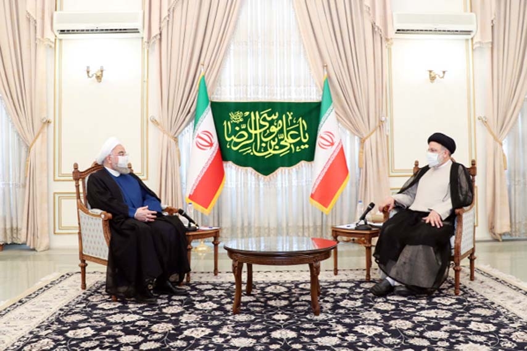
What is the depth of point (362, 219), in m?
4.090
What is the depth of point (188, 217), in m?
4.109
